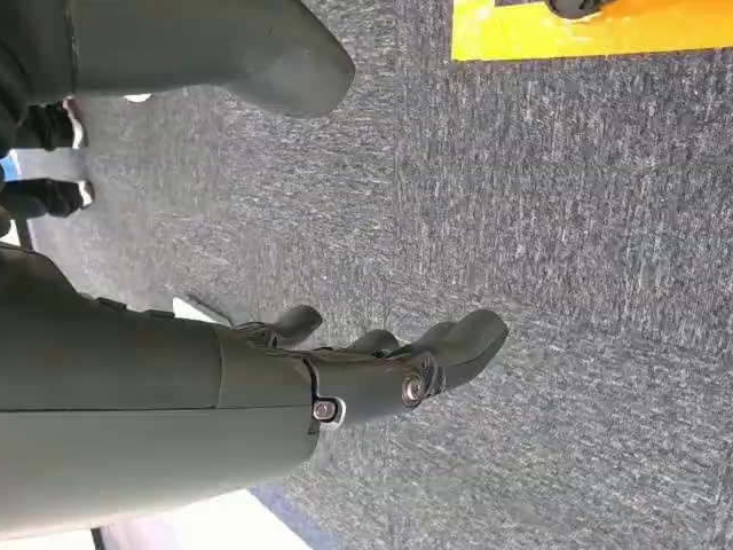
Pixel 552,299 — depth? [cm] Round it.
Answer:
62
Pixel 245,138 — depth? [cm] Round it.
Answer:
103
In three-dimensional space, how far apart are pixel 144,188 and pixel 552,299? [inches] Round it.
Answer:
49
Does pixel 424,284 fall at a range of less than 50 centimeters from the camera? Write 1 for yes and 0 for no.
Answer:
0
